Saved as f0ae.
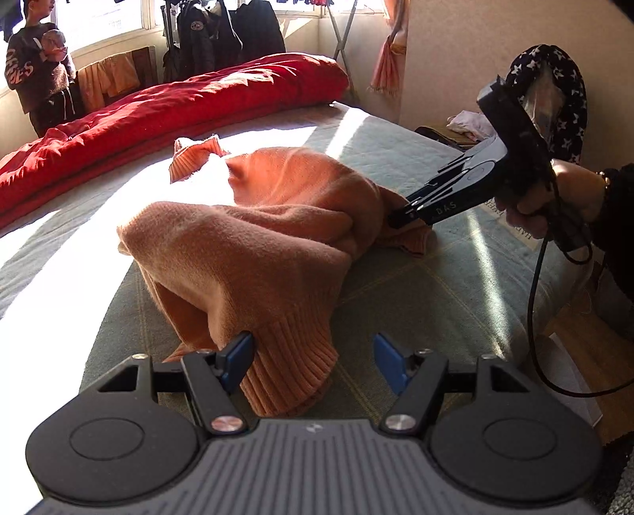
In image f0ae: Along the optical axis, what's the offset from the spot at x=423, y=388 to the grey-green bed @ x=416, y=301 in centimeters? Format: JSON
{"result_cm": 22.1}
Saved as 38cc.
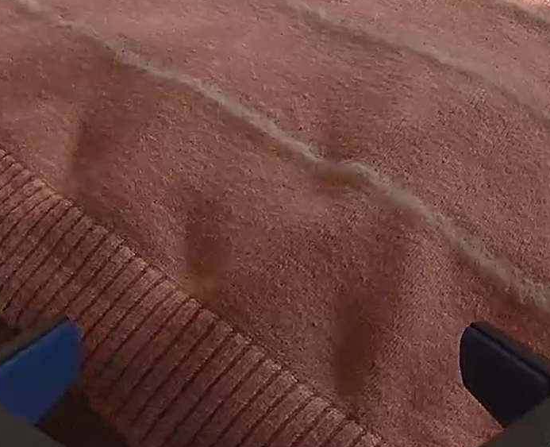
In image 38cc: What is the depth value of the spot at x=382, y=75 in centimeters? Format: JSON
{"result_cm": 26.4}
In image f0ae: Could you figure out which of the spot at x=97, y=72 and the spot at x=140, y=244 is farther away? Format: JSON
{"result": "spot at x=97, y=72"}
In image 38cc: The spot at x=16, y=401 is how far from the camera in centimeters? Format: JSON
{"result_cm": 9.4}
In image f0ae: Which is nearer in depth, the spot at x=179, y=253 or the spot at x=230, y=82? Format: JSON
{"result": "spot at x=179, y=253"}
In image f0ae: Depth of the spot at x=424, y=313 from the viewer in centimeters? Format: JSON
{"result_cm": 28.5}
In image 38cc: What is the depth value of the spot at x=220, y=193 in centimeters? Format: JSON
{"result_cm": 22.2}
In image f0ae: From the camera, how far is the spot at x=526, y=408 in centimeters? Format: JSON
{"result_cm": 5.5}
